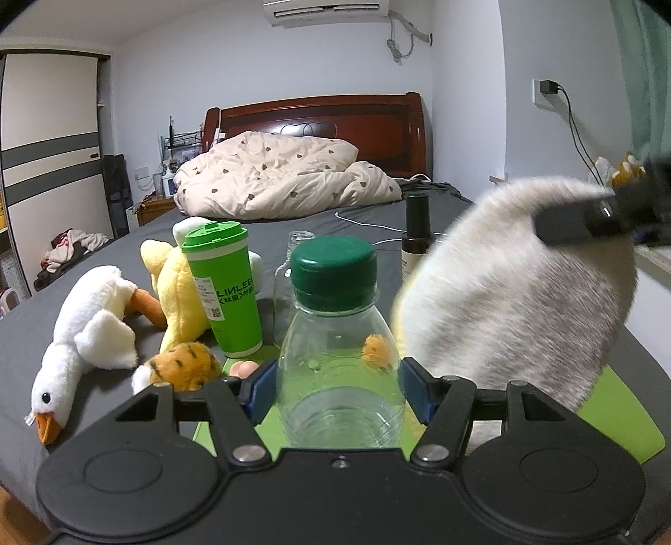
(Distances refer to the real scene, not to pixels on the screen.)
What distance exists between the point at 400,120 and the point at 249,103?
1077mm

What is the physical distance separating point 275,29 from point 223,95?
2.081ft

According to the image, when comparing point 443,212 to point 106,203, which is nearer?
point 443,212

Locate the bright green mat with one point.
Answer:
(620,423)

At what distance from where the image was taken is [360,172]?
122.1cm

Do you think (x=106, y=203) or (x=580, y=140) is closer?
(x=580, y=140)

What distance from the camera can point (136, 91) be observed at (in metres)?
1.793

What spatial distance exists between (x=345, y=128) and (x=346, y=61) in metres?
0.525

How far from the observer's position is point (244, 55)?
5.638ft

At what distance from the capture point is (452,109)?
4.656ft

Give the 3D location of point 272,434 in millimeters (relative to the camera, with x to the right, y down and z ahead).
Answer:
(-73, 151, 289)

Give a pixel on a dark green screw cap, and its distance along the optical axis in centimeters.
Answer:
(334, 274), 10.3 centimeters

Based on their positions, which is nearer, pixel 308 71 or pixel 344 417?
pixel 344 417

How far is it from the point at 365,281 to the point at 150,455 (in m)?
0.086

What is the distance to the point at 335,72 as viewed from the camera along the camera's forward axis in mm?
1784

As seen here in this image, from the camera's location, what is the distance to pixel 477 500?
0.043 m

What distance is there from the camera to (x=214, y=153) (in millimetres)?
1234

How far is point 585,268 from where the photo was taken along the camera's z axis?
0.119 metres

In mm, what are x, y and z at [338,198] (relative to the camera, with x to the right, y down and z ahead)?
(-17, -339, 1143)
